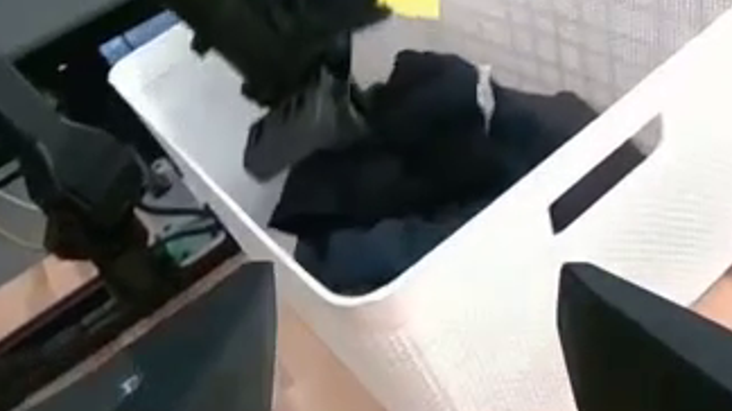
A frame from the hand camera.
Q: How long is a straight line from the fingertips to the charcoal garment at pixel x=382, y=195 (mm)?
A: 360 millimeters
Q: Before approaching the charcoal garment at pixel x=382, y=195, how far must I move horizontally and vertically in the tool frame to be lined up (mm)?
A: 3 millimeters right, 125 millimeters down
